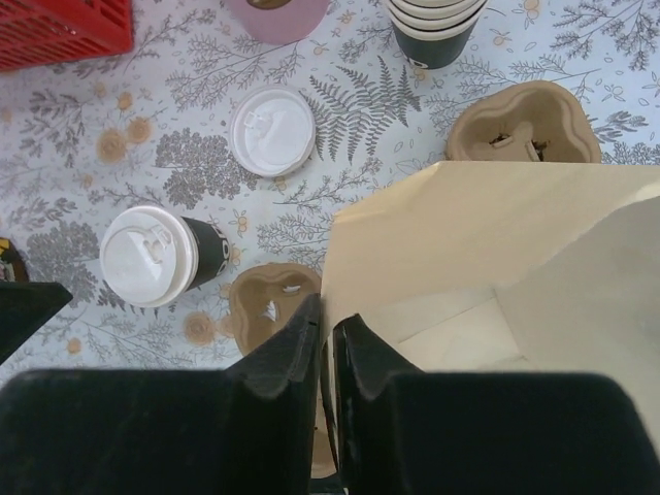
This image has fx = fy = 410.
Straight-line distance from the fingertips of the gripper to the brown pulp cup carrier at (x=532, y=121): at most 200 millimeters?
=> No
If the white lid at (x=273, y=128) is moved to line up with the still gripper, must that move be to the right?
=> Yes
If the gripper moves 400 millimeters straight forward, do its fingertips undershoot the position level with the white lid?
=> No
